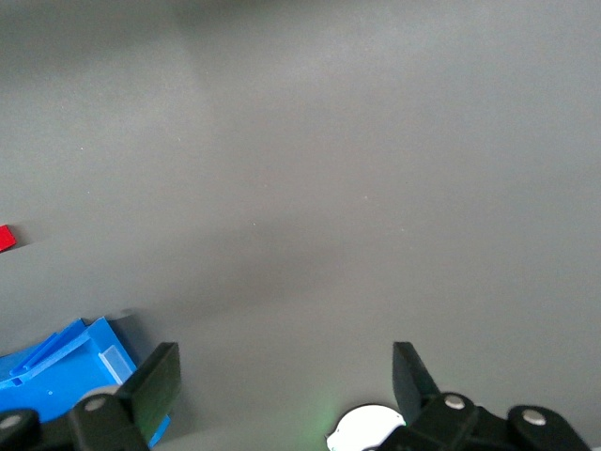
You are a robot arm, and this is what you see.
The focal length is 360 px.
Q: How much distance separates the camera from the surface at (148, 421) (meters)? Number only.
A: 0.123
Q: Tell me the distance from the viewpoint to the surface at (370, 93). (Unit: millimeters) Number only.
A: 548
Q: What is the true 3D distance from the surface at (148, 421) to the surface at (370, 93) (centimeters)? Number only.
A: 52.5
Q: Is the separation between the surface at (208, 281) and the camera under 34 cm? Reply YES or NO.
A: NO.
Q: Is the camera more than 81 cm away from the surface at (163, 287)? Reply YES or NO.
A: NO.
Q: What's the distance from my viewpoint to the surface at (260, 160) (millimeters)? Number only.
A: 576
